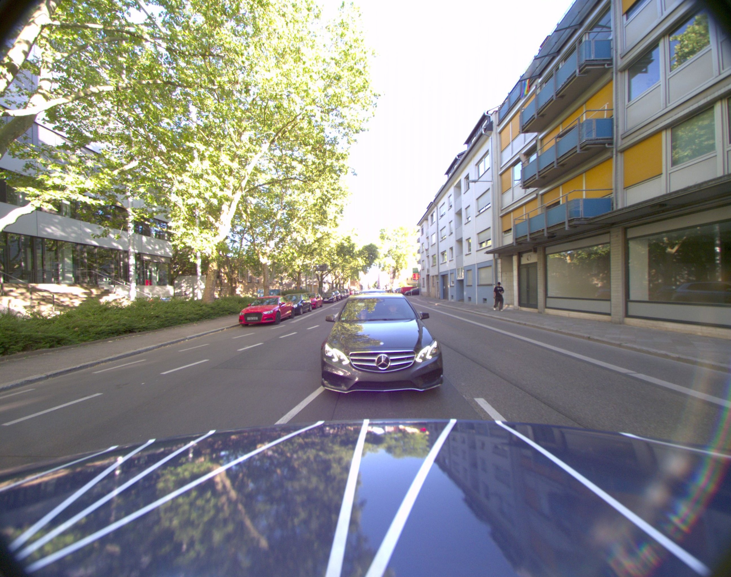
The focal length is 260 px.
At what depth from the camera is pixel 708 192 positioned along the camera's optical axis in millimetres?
5791

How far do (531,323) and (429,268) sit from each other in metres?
28.3

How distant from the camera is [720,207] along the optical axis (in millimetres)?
6338

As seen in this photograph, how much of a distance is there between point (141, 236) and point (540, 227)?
31.7 meters

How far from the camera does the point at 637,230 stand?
835 centimetres

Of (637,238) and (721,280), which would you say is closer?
(637,238)

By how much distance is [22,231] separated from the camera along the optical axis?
15.9 m

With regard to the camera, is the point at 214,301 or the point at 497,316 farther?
the point at 214,301

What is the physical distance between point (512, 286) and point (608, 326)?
7799 millimetres

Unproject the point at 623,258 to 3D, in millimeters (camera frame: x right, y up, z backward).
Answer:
(8823, 1141, -8827)

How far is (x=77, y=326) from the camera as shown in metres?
8.37

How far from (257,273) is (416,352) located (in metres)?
48.8

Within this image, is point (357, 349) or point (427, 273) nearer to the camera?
point (357, 349)

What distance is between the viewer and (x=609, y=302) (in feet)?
31.0

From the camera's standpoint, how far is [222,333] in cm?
1136

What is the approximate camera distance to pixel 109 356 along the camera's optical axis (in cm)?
709

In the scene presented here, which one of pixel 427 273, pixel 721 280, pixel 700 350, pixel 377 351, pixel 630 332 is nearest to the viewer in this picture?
pixel 377 351

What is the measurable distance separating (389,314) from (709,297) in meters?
17.9

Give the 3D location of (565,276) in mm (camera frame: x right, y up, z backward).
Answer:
(9860, 743, -12782)

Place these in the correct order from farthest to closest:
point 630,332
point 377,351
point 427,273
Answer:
point 427,273 > point 630,332 > point 377,351

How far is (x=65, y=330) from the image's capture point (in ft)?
26.1

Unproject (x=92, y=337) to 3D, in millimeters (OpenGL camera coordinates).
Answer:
(-8686, -1473, -8138)

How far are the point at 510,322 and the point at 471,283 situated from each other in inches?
429
